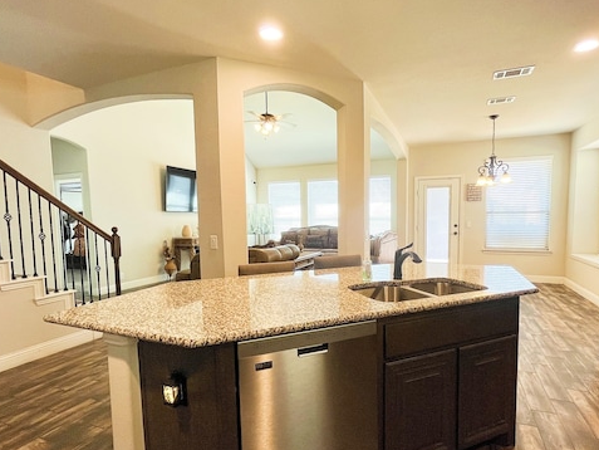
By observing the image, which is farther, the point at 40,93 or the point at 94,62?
the point at 40,93

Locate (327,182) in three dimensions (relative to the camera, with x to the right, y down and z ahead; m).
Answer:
(0.75, -1.06, 9.11)

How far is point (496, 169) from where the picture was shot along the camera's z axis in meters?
6.07

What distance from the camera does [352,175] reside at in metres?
3.61

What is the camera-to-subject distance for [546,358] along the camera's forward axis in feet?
9.50

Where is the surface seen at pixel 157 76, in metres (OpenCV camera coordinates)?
(-1.32, -1.38, 3.48)

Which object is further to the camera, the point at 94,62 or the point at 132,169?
the point at 132,169

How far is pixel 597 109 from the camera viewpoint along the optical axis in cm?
454

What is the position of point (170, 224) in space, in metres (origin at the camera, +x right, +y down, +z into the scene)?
(-2.57, 0.01, 7.26)

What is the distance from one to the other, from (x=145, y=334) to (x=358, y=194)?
2721 mm

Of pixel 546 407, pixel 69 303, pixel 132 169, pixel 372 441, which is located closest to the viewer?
pixel 372 441

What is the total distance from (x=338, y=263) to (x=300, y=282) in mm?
814

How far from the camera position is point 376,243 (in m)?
5.75

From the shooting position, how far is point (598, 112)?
183 inches

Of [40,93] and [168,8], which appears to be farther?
[40,93]

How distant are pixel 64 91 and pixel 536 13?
4.57 m

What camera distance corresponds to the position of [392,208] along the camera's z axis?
333 inches

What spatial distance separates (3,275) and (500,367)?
3897mm

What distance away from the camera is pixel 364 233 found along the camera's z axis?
365 cm

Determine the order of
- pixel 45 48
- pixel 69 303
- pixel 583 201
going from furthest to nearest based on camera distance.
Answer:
pixel 583 201, pixel 69 303, pixel 45 48

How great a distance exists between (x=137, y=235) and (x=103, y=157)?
1422 mm

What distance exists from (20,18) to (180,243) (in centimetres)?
496

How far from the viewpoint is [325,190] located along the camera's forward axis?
911 centimetres
